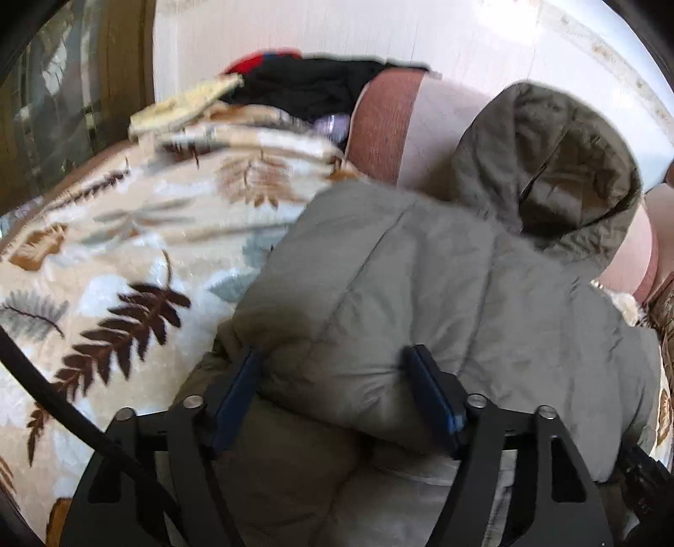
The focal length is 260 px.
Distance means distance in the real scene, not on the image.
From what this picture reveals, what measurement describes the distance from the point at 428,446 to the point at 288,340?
77 millimetres

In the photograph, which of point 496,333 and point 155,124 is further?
point 155,124

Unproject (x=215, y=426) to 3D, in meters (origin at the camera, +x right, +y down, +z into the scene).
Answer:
(-0.036, 0.044, 0.063)

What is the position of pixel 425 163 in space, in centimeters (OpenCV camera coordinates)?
(13.8, -18.0, 35.1)

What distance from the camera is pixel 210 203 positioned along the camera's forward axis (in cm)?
27.2

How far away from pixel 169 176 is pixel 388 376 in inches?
15.40

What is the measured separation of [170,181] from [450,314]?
1.245 ft

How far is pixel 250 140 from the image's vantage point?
1.154 ft

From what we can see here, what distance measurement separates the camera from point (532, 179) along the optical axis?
23.6cm

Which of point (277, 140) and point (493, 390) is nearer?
point (493, 390)

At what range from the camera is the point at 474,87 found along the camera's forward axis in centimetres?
43.4

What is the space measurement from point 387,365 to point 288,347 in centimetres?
4.4

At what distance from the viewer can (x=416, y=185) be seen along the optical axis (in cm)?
37.7

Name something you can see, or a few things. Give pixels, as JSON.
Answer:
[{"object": "hood", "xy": [547, 168]}, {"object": "blanket", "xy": [105, 273]}]

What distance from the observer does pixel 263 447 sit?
0.097 metres

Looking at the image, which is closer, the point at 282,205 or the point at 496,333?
the point at 496,333

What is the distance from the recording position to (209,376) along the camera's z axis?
0.121 metres

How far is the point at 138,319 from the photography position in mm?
150
